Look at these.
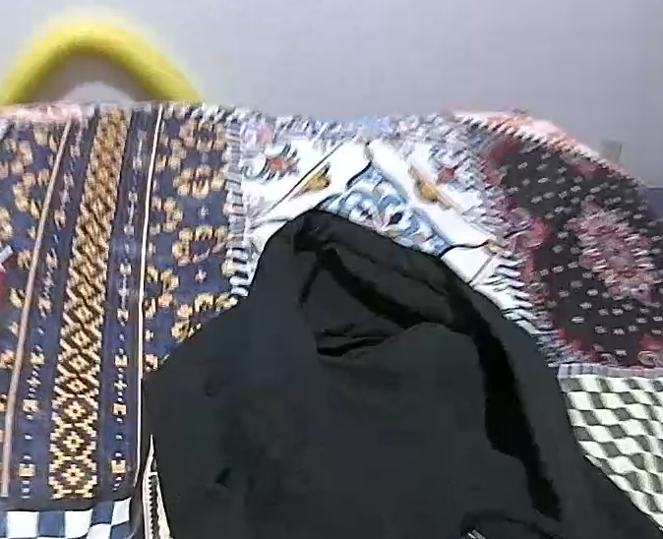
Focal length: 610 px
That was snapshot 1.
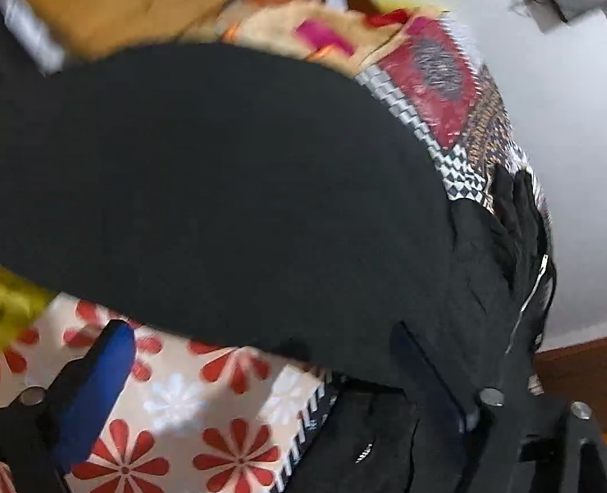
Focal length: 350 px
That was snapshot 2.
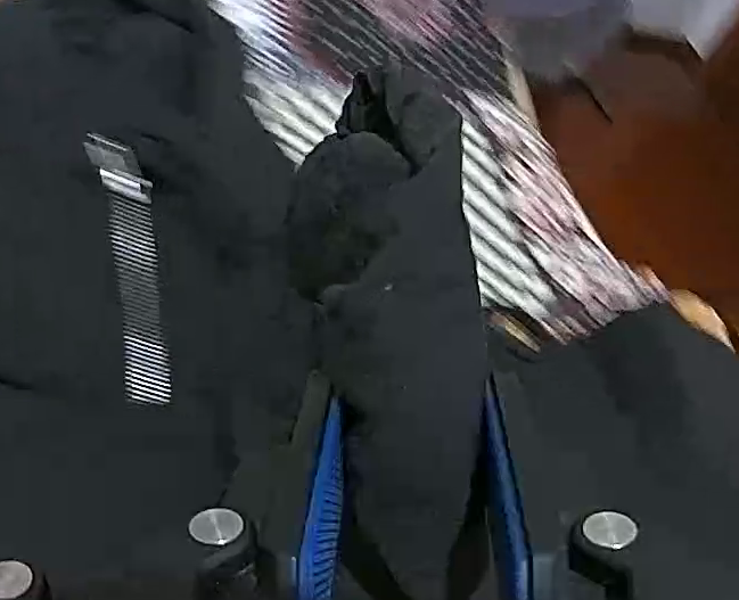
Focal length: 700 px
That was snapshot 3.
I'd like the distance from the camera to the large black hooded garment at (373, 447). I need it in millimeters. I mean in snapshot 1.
237 mm.
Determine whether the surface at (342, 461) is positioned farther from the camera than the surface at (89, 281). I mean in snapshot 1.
No.
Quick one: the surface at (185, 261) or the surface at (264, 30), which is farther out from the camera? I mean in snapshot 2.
The surface at (264, 30).
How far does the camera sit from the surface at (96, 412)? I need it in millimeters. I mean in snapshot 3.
279 mm.
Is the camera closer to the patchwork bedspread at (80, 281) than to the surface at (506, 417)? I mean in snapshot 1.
No.
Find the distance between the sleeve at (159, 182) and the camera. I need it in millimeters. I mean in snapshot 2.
159 mm.
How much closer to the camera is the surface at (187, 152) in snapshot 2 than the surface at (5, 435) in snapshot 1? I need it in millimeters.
92 mm.
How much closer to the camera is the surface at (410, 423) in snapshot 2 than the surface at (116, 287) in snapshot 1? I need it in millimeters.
142 mm.
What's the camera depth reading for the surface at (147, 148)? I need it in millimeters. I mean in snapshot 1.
442 mm.
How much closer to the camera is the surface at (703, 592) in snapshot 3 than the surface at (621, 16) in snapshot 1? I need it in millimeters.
1160 mm.
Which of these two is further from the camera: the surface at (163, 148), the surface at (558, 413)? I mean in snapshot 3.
The surface at (558, 413).
